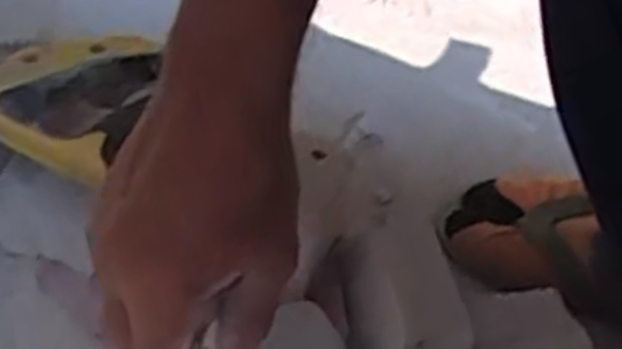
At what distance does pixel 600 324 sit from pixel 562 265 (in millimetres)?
43

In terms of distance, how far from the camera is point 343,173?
2.345 feet

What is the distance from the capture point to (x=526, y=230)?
650mm

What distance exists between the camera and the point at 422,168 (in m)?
0.733

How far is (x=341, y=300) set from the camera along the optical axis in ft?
1.971

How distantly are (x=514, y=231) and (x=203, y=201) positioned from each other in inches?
11.90

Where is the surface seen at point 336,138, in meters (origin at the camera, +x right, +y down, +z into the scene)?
(0.018, -0.026, 0.737)

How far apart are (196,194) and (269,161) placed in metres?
0.032

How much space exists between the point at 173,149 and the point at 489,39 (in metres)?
0.485

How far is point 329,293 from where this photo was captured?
0.605m

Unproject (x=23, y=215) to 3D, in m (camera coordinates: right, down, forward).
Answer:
(-0.178, 0.025, 0.617)

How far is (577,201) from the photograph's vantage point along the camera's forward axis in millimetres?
650

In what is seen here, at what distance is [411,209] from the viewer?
69.9cm

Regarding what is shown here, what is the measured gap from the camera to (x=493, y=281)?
651 millimetres

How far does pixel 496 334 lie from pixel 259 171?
0.240 m

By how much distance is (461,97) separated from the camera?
79.8 centimetres

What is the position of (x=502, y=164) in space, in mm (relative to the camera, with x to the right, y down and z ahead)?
(138, -6, 745)
